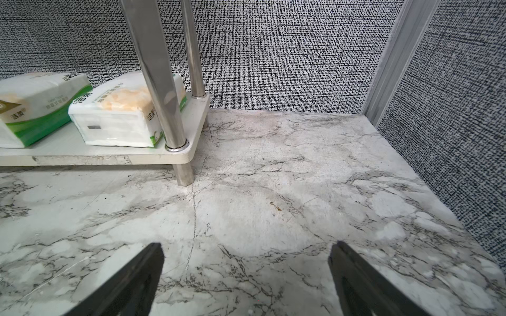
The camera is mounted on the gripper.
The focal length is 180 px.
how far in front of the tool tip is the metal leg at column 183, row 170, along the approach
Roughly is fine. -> Approximately 6 in
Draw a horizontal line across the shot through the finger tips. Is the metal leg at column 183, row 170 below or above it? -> Above
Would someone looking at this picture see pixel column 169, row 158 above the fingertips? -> Yes
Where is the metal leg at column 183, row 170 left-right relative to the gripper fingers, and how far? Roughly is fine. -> 4 in left
